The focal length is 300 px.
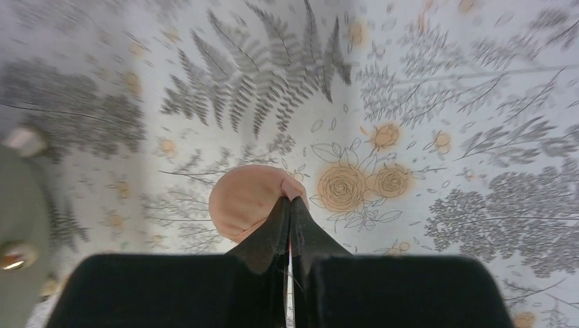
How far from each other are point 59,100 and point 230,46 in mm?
158

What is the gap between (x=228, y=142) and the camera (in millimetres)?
248

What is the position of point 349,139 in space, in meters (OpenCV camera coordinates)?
(0.046, -0.023, 0.240)

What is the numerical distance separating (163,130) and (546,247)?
1.124ft

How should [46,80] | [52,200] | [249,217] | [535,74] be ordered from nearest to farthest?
[249,217], [535,74], [46,80], [52,200]

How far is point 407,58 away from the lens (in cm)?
22.0

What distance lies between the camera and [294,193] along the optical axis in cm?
14.5

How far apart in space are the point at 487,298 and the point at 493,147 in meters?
0.247

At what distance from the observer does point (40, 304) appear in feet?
1.025

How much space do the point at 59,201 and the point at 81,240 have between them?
0.044m

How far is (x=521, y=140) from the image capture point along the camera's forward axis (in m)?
0.229

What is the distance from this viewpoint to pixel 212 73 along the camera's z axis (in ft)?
0.768

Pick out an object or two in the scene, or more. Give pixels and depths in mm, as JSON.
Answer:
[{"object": "round peach puff", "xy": [242, 198], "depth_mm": 148}]

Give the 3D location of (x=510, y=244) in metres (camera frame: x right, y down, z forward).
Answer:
(0.188, 0.066, 0.252)

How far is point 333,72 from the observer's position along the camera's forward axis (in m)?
0.227

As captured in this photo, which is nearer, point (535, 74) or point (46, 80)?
point (535, 74)

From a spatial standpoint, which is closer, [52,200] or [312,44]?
[312,44]

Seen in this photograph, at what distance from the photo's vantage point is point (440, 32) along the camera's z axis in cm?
21.3
